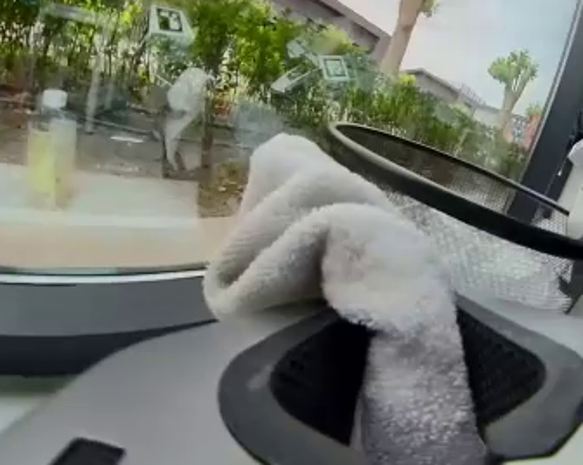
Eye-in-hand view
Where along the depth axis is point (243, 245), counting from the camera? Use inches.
3.9 inches.
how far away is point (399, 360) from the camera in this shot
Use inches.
2.8 inches.
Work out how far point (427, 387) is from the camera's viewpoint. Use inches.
2.7 inches.
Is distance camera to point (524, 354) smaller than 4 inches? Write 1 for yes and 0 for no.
1
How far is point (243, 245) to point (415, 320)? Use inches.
2.4 inches.
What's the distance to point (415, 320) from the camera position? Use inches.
2.6 inches.
